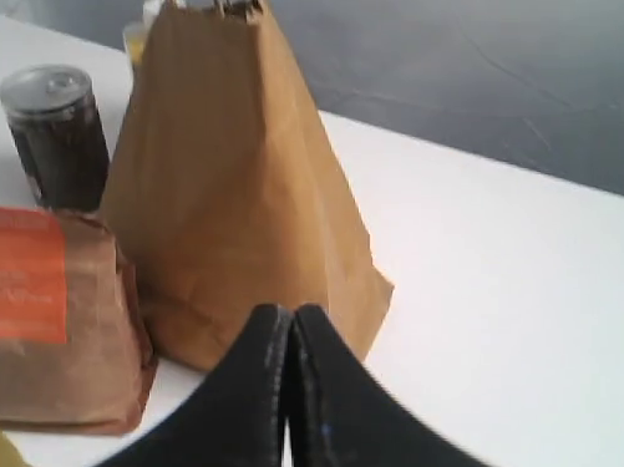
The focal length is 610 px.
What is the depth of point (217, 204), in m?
0.363
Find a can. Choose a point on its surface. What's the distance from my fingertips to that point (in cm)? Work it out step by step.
Where the fingertips would meet: at (287, 381), depth ≈ 12.0 cm
Can: at (47, 100), depth ≈ 50.5 cm
Forward = object depth - fingertip depth = 50.5 - 12.0 = 38.5 cm
Right of the fingertips ≈ -19.1 cm
Down from the fingertips ≈ -12.3 cm
Straight-line distance = √(forward² + right² + down²) = √(38.5² + (-19.1)² + (-12.3)²) = 44.7 cm
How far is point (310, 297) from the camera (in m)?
0.369
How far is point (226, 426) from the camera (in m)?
0.073
